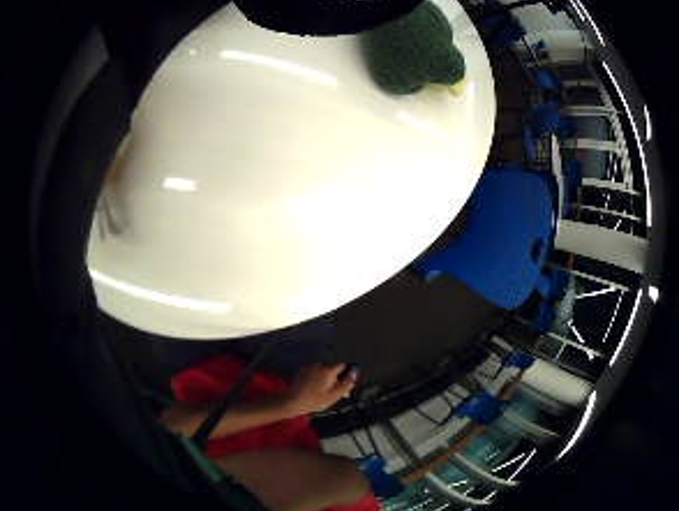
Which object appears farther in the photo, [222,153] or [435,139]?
[435,139]

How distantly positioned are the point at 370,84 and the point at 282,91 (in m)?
0.092

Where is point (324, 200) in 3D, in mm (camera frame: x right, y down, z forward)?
(-14, -50, 152)

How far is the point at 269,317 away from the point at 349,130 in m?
0.198

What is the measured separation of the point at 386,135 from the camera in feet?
0.498

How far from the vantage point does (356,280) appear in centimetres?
19.3

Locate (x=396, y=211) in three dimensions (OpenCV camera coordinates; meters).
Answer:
(0.063, -0.048, 0.185)

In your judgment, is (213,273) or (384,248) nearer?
(213,273)

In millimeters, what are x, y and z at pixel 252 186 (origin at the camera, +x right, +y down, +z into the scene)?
(-70, -55, 125)

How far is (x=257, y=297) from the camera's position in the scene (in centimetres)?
15.3

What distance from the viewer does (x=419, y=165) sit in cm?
17.6

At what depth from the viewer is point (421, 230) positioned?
207 millimetres

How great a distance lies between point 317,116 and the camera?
12.4cm

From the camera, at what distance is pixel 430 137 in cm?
16.9

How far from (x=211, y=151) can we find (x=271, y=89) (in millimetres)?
73

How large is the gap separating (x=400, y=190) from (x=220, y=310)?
0.723ft

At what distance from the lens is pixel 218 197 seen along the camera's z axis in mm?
115

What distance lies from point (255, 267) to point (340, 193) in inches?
4.03

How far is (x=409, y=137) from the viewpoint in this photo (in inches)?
6.34

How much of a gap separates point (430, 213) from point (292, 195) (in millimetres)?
171

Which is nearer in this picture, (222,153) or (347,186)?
(222,153)
